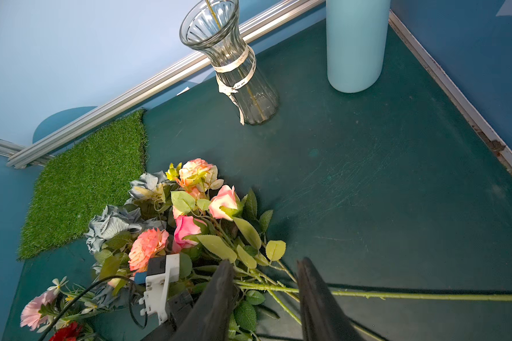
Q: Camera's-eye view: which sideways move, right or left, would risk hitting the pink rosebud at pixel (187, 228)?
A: left
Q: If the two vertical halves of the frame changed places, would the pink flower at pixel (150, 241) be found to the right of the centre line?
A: yes
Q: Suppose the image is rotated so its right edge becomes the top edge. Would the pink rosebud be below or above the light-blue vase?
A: below
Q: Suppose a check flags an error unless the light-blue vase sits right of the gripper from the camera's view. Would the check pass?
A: yes
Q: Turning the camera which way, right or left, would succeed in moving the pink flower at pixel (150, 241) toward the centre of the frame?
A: left
